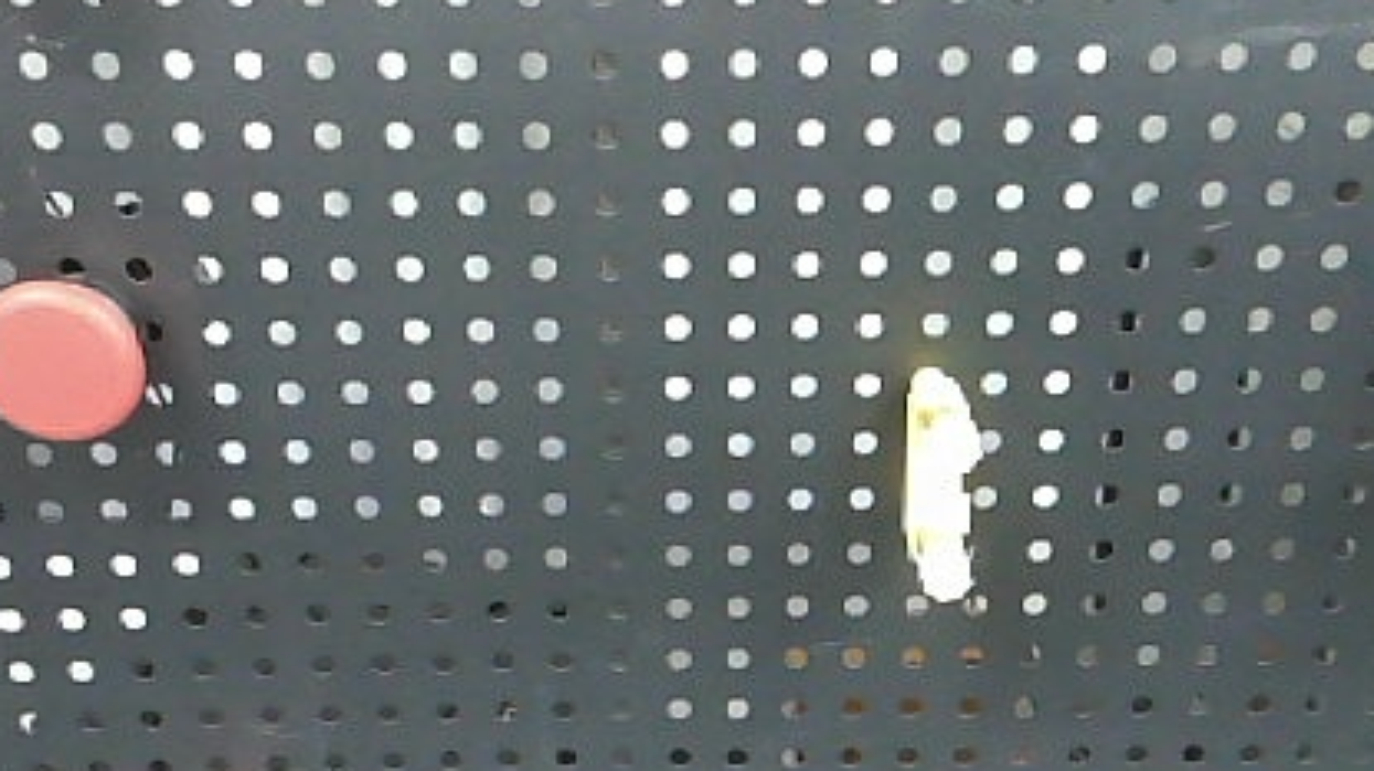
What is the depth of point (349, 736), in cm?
44.7
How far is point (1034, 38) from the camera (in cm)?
36.7
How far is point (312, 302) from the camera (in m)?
0.39
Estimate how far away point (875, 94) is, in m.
0.37
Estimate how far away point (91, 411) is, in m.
0.38
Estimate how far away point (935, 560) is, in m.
0.39
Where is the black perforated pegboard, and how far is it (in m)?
(402, 514), 0.416 m
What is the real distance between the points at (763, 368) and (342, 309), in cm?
10.3
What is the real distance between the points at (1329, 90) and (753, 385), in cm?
15.0
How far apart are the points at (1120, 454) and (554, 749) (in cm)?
17.1
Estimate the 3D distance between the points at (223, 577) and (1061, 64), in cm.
24.2
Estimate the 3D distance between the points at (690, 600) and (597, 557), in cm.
2.7
